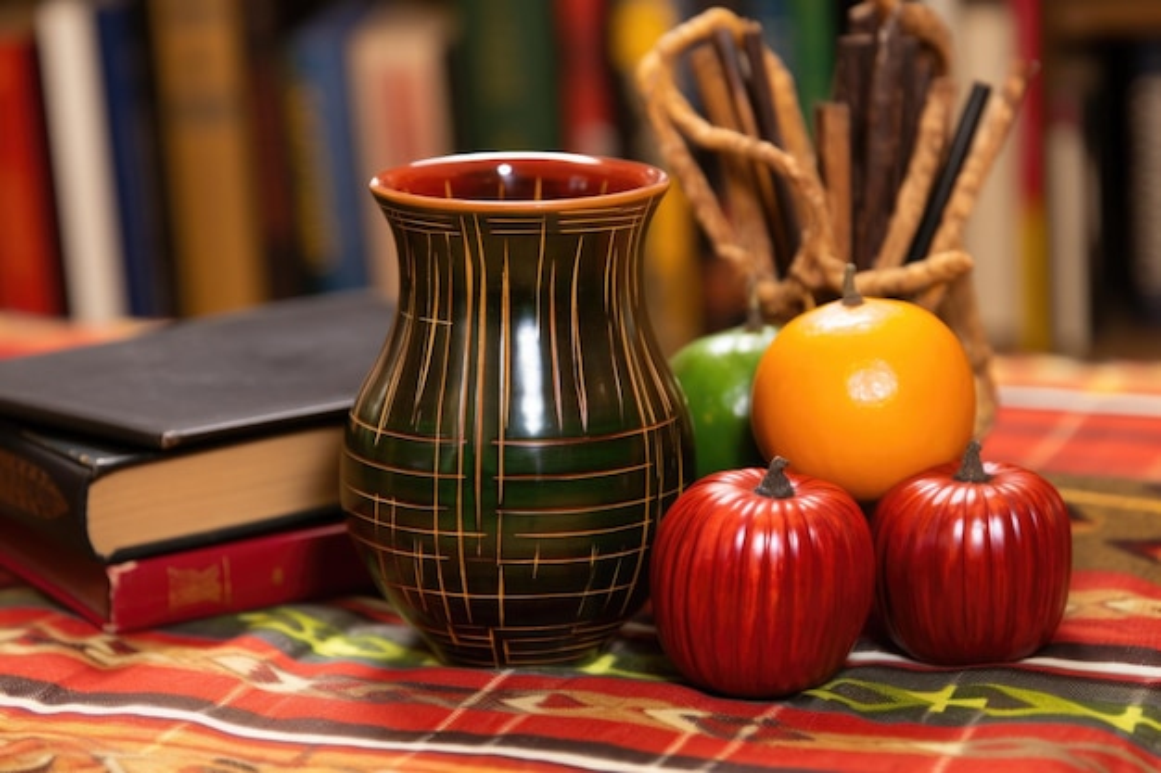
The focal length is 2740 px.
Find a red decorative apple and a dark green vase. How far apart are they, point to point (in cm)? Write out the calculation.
Red decorative apple: pixel (761, 581), depth ≈ 92.8 cm
Dark green vase: pixel (516, 406), depth ≈ 95.3 cm
Offset across the image ≈ 10.2 cm
Depth offset = 95.3 − 92.8 = 2.5 cm
Total distance = √(offset across the image² + depth offset²) = √(10.2² + 2.5²) = 10.5 cm
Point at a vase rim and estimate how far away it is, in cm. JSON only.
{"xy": [522, 173], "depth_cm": 101.8}
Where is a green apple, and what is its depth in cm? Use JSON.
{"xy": [722, 393], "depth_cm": 104.6}
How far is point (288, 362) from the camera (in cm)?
114.8
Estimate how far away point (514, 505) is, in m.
0.95
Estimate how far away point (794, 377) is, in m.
0.99
